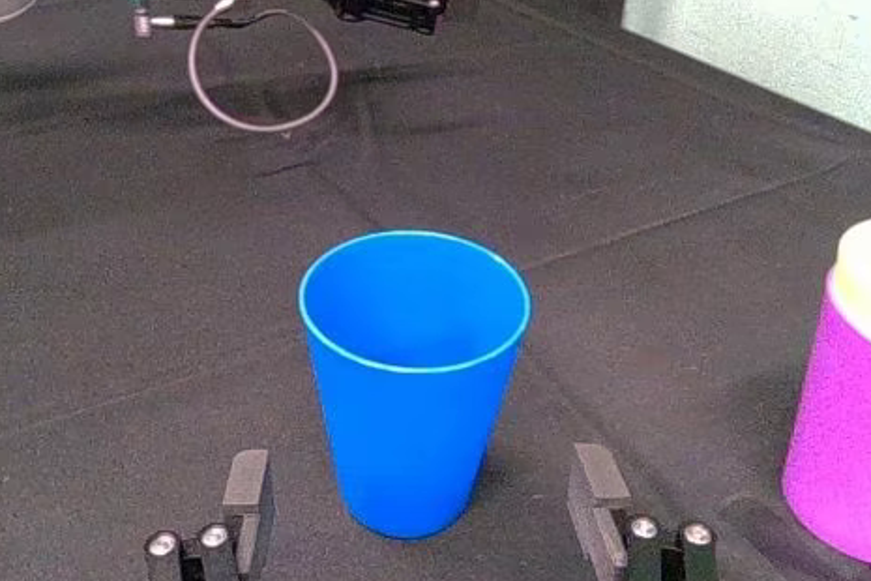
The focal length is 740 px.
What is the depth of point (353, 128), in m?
0.484
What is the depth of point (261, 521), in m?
0.157
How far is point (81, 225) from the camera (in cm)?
38.5
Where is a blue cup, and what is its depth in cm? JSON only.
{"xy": [414, 317], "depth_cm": 24.3}
